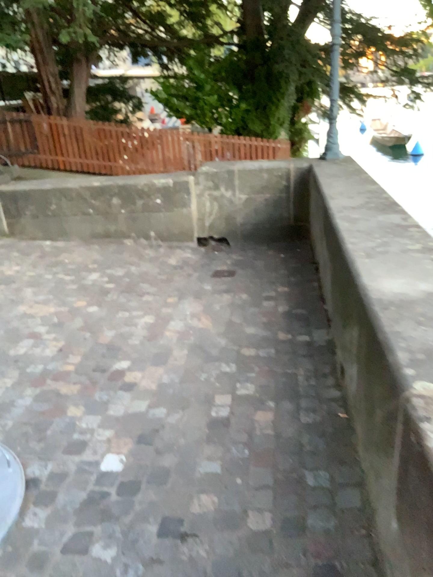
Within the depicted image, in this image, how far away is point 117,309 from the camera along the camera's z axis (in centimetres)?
360

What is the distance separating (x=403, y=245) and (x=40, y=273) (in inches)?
127

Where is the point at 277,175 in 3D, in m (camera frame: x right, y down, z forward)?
(0.63, -1.08, 4.94)

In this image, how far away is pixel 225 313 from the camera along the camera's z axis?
3.43 metres

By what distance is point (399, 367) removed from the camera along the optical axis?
1316mm

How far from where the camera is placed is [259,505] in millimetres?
1771

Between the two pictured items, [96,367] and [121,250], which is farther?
[121,250]

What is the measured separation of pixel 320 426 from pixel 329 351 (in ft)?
2.40

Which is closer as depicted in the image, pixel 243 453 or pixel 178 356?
pixel 243 453

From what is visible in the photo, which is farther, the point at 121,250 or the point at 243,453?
the point at 121,250

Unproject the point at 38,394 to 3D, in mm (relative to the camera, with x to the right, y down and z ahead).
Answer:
(-936, 594, 2566)

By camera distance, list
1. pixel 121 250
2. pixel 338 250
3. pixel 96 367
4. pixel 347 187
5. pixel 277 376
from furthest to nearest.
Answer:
pixel 121 250
pixel 347 187
pixel 96 367
pixel 277 376
pixel 338 250

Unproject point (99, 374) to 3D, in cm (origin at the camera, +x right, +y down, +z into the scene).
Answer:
(-66, 52, 275)

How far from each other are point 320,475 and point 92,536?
870 mm

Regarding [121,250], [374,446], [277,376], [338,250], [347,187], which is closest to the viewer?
[374,446]

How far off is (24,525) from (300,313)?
2157 mm

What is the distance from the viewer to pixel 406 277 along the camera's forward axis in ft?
6.33

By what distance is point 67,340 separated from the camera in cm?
316

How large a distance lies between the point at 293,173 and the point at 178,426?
3.36m

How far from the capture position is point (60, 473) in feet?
6.57

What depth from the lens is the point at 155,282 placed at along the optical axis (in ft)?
13.4

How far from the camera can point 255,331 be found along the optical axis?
10.3 feet

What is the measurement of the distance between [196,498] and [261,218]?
3.50 m
